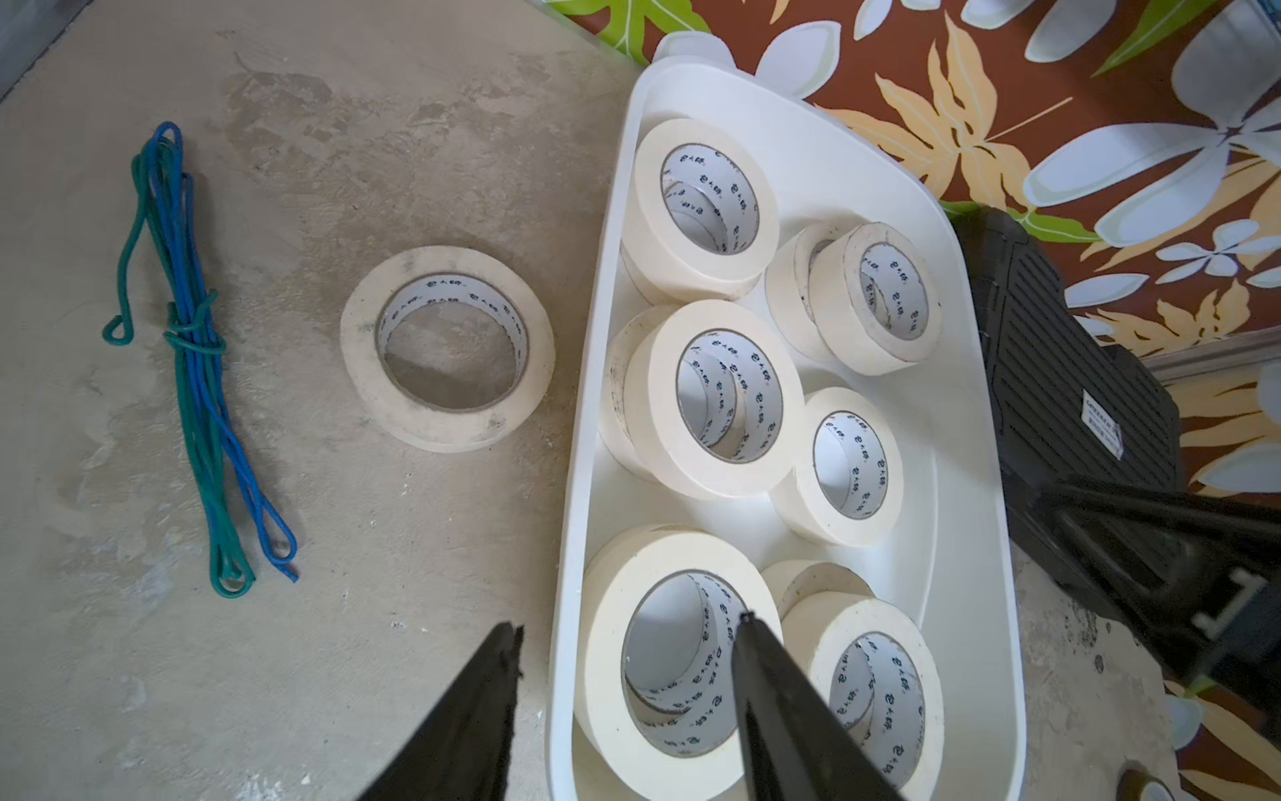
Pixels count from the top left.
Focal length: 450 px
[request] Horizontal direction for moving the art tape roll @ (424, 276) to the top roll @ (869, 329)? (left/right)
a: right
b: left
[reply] a
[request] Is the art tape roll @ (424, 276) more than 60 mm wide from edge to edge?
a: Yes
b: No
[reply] a
